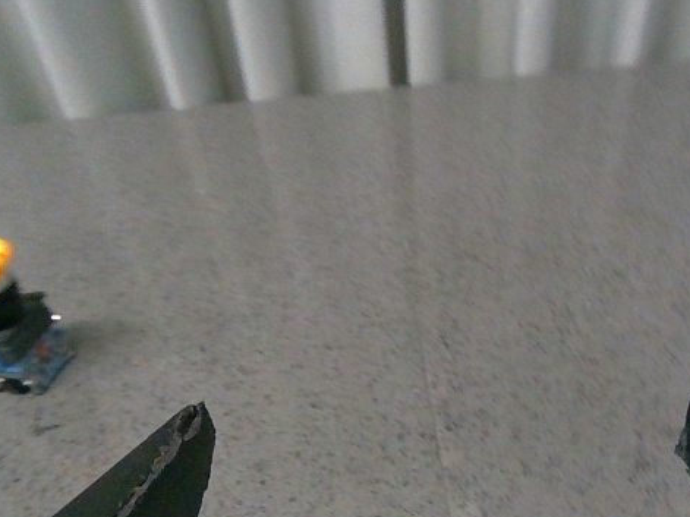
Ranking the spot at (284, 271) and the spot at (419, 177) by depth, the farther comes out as the spot at (419, 177).
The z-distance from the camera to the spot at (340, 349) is 12.3 inches.
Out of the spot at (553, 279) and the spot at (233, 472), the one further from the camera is the spot at (553, 279).
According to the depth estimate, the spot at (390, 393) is 11.2 inches from the camera.
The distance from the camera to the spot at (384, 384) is 11.4 inches.
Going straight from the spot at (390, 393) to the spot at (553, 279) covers 5.1 inches.
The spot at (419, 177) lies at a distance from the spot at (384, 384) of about 8.6 inches.
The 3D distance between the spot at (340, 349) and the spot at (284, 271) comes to 3.3 inches.
